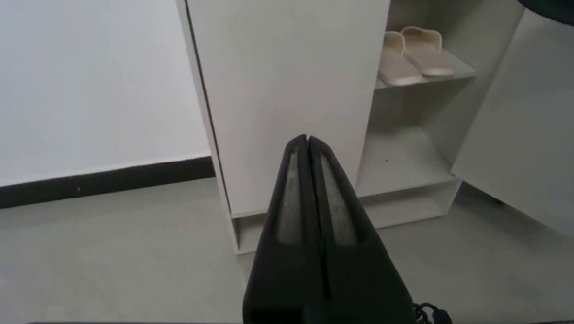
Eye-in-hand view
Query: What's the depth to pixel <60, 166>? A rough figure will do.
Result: About 70cm.
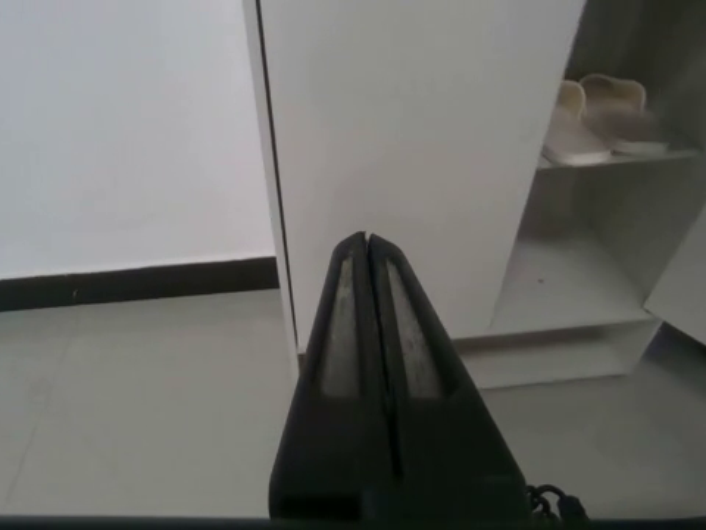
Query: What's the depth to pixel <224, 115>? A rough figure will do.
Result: About 61cm.
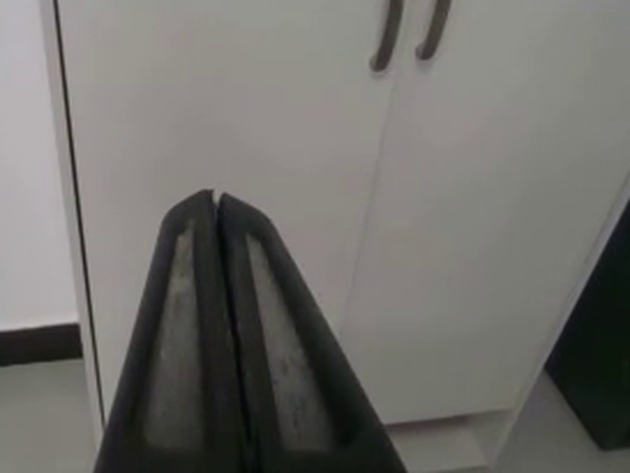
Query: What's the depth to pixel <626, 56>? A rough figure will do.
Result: About 60cm.
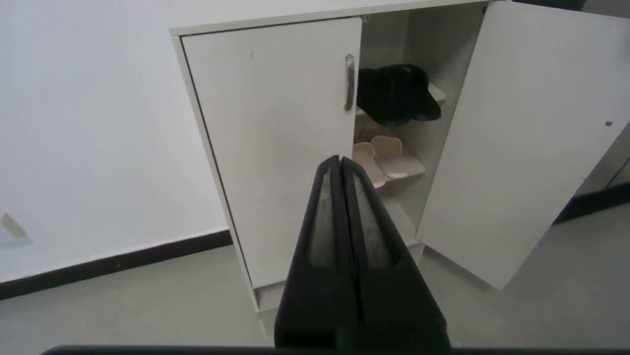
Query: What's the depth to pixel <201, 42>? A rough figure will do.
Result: About 36cm.
